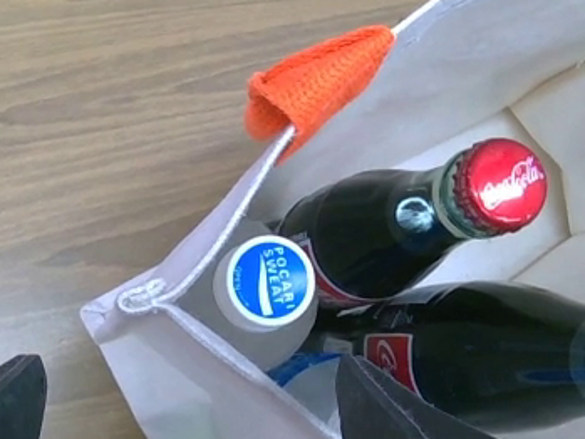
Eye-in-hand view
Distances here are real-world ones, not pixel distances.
Measured point to point, the spot at x=153, y=315 and the spot at x=361, y=387 are 55 mm apart.
Between the spot at x=362, y=77 and the spot at x=361, y=387, the one that lies farther from the camera is the spot at x=362, y=77.
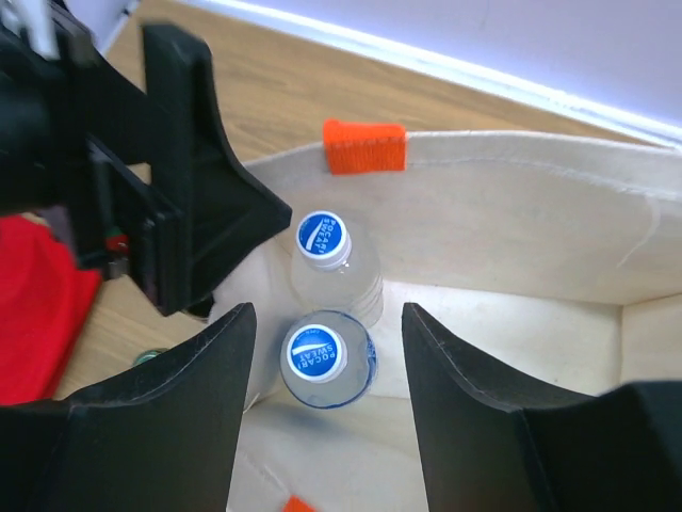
Measured point to point, the blue-capped bottle at x=327, y=363 and the spot at x=653, y=261 are 224 mm apart.
Between the blue-capped bottle at x=327, y=363 and the canvas bag at x=533, y=213, the one that lies farther from the camera is the canvas bag.
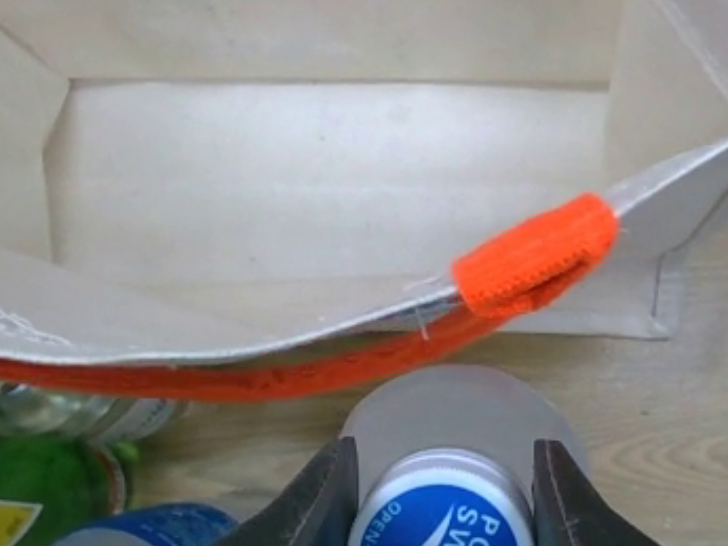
Measured point to point, the spot at x=558, y=218 and the spot at x=617, y=342 are 241 mm apart.
Between the spot at x=207, y=485 and the spot at x=602, y=232, the one that lies farther from the camera is the spot at x=207, y=485.
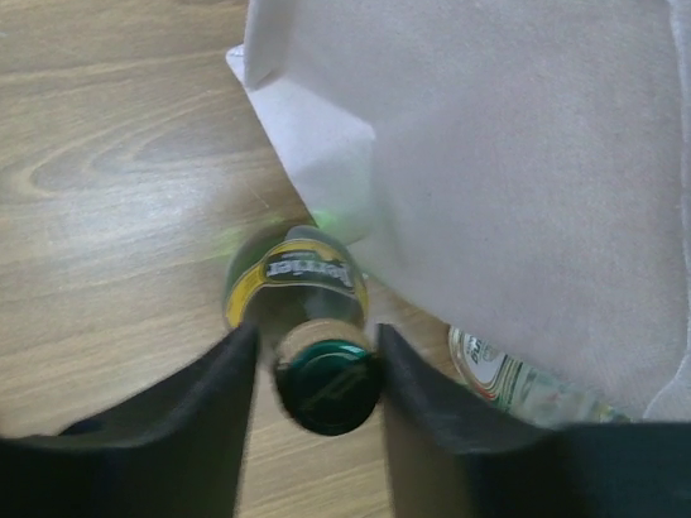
Measured point to point, the spot at x=269, y=492 and the bottle at x=296, y=269 are 206 mm apart.
Between the spot at x=390, y=344 and the bottle at x=296, y=269, the one that lies farther from the camera is the bottle at x=296, y=269.
